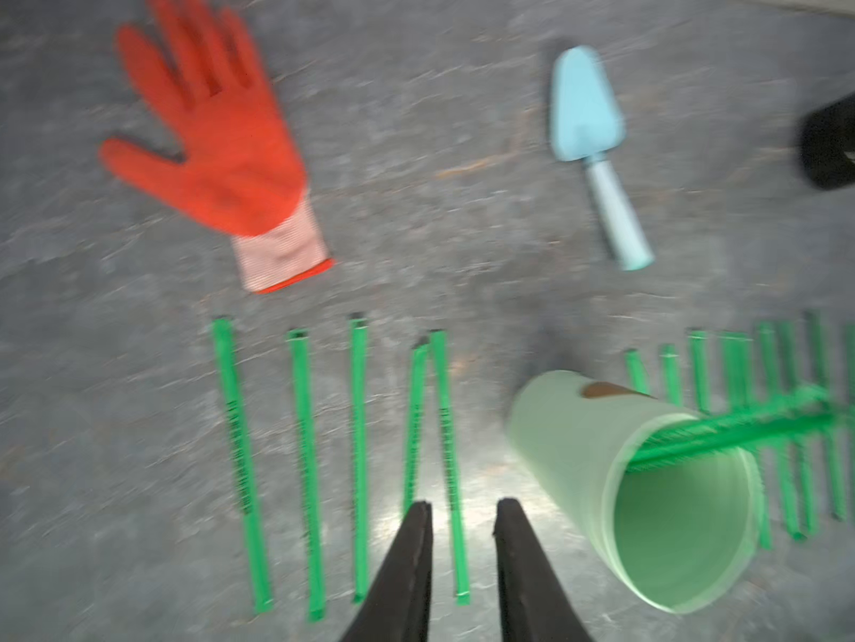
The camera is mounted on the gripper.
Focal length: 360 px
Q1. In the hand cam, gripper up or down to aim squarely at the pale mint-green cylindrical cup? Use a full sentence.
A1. In my own camera frame, to point at the pale mint-green cylindrical cup I have to go down.

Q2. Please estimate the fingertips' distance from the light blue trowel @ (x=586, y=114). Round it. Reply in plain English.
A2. Straight-line range from the fingertips to the light blue trowel: 37 cm.

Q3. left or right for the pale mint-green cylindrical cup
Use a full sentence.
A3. Relative to the end effector, the pale mint-green cylindrical cup falls on the right.

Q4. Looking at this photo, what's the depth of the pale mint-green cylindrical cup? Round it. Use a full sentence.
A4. The camera sees the pale mint-green cylindrical cup at a depth of 26 cm.

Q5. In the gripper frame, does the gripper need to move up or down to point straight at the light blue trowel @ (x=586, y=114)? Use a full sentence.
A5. For pointing at the light blue trowel @ (x=586, y=114), the required vertical shift in gripper coordinates is up.

